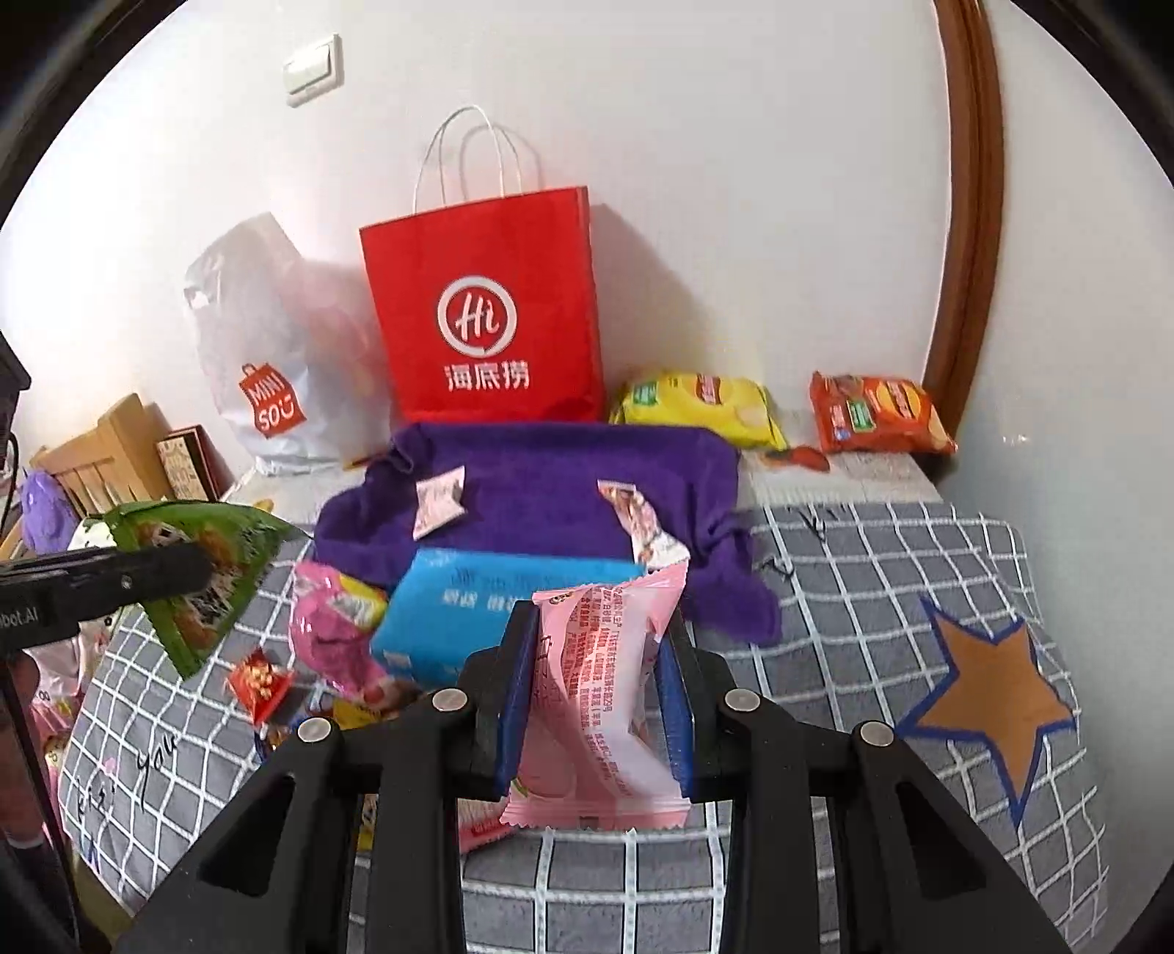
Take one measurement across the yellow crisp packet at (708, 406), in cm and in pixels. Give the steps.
True size ≈ 16.5 cm
Opposite edges: (626, 391), (773, 419)
Size in the image = sqrt((773 - 626)^2 + (419 - 391)^2) = 150 px
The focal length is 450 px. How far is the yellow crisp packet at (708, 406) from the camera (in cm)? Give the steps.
Distance = focal length * true size / size in the image = 450 * 16.5 / 150 = 49.5 cm
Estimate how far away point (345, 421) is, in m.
0.459
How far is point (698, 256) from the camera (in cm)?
44.9
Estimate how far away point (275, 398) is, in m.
0.421
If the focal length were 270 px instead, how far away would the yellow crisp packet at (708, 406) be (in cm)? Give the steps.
Distance = focal length * true size / size in the image = 270 * 16.5 / 150 = 29.7 cm
